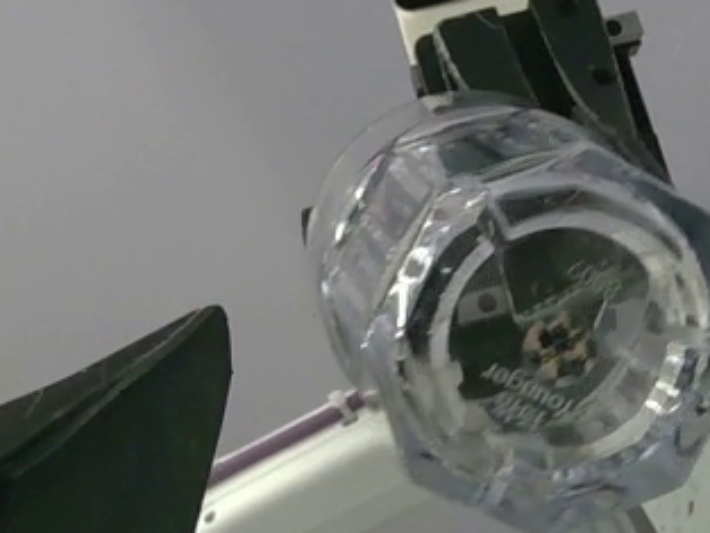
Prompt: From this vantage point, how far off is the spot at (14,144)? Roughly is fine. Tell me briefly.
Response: Roughly 687 millimeters.

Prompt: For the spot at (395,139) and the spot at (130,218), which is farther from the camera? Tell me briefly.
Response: The spot at (130,218).

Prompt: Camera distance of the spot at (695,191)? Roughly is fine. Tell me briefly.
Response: Approximately 736 millimeters.

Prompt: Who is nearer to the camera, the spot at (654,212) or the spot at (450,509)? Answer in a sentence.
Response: The spot at (654,212) is closest.

